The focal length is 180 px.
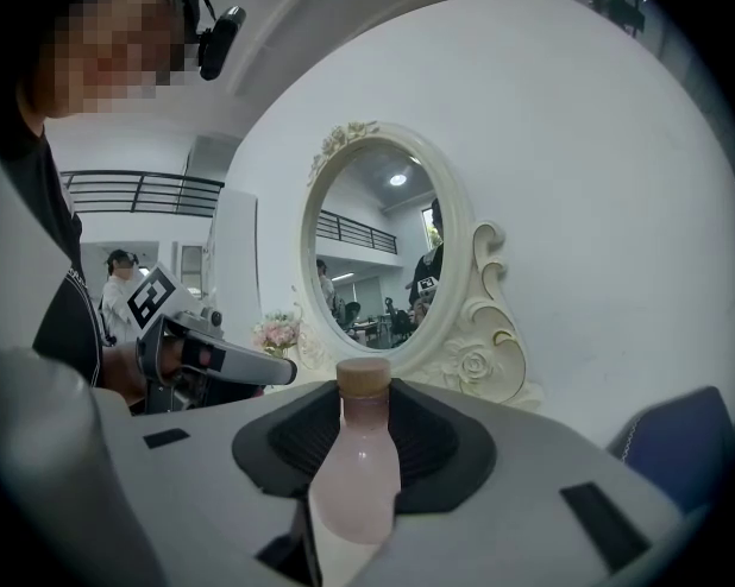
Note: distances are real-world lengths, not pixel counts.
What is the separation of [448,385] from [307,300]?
460 millimetres

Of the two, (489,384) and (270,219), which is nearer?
(489,384)

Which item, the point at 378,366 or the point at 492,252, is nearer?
the point at 378,366

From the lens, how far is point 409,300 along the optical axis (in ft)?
1.311

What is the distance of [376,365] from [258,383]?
0.410ft

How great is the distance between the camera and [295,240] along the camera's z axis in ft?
1.952

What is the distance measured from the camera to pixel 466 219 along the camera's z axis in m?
0.268

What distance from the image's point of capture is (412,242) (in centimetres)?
39.7

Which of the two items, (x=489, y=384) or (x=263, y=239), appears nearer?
(x=489, y=384)

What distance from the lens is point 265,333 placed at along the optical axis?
0.573m

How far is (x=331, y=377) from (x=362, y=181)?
617mm

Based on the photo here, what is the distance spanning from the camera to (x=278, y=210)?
80.8 centimetres

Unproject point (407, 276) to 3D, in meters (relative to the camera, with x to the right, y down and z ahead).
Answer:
(0.093, -0.040, 0.411)

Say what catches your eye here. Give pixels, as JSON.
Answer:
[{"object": "small container", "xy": [355, 465]}]

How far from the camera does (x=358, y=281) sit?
51.6 cm

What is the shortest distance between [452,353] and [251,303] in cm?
106.1

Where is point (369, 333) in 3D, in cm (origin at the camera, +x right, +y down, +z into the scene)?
(0.5, 10.8, 47.8)

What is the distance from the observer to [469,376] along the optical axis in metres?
0.268
